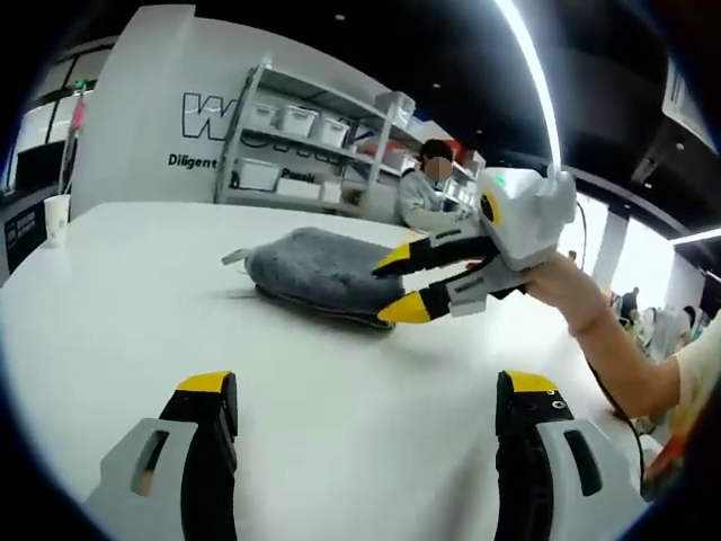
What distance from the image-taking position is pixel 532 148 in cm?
341.2

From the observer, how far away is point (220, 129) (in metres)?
1.746

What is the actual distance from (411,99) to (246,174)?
217.0cm

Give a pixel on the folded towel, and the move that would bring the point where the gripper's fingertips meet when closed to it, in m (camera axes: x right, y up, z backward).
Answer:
(319, 271), offset (-0.044, 0.050, -0.121)

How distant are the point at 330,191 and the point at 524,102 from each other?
309.7cm

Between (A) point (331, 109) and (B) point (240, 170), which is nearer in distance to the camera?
(B) point (240, 170)

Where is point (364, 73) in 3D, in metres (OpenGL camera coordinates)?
(-0.001, 2.678, -2.450)

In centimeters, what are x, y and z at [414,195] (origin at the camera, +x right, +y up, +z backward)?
(32.0, 48.2, -147.2)

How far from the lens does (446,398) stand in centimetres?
16.9

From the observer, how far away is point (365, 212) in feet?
5.847

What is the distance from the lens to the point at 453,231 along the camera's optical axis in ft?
0.761

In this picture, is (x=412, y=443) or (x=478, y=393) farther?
(x=478, y=393)

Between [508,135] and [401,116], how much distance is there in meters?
2.536

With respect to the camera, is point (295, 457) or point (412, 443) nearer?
point (295, 457)

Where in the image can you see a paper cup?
(53, 214)

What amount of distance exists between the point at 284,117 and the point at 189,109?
1051 mm

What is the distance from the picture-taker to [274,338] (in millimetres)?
193

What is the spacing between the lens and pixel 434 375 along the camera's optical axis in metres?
0.196

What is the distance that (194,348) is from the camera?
14.5 centimetres

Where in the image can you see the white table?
(135, 327)
